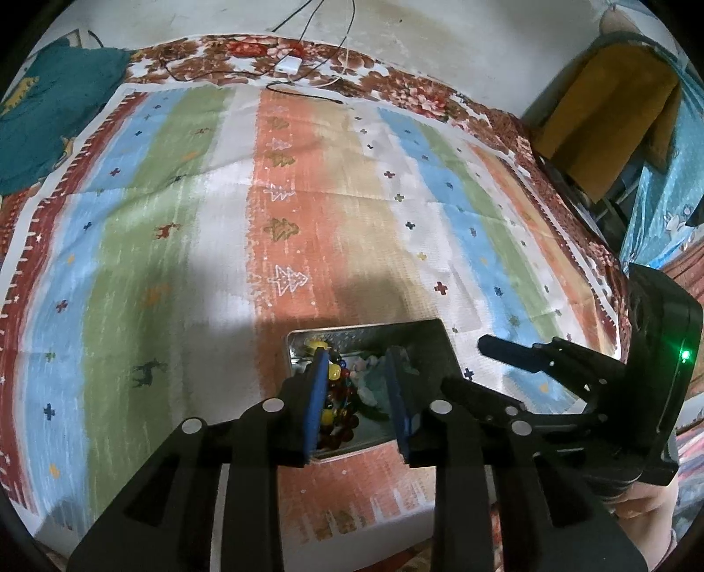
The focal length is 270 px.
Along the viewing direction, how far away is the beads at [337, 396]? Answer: Approximately 22.3cm.
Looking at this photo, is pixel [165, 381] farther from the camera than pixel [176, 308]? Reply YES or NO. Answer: NO
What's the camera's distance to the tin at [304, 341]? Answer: Somewhere near 19.6cm.
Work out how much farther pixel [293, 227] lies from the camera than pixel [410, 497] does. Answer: Approximately 12.4cm.
